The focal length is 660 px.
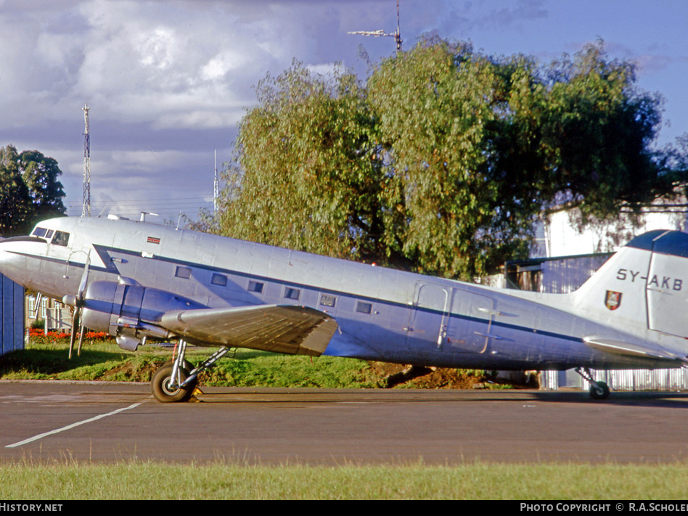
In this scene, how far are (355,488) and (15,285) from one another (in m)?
27.0

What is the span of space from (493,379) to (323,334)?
1130cm

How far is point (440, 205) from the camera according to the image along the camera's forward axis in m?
20.6

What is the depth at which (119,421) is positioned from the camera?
43.5 feet

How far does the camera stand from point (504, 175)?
860 inches

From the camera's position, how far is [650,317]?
17190 mm

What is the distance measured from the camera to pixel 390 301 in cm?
1693

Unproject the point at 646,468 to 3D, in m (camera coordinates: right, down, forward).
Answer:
(3.99, 2.78, 8.67)

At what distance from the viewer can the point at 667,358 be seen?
16.6 meters

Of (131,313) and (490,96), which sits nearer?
(131,313)

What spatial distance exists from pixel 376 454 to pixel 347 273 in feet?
24.4

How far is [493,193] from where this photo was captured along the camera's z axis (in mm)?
20677

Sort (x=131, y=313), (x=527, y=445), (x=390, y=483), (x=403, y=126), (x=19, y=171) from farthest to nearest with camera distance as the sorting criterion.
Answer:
(x=19, y=171)
(x=403, y=126)
(x=131, y=313)
(x=527, y=445)
(x=390, y=483)

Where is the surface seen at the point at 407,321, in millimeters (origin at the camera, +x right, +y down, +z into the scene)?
(1635, 1643, 16913)

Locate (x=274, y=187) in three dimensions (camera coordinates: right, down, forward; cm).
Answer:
(-241, -245, 2286)

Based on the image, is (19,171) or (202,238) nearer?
(202,238)

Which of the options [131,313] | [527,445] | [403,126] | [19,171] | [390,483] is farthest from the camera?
[19,171]

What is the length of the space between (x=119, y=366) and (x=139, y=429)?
12.6 m

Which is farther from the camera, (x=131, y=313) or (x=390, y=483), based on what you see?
(x=131, y=313)

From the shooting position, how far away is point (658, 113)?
21973 millimetres

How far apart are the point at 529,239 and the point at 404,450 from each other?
13308 millimetres

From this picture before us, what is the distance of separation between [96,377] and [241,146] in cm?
988

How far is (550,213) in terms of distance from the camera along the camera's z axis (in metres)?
22.5
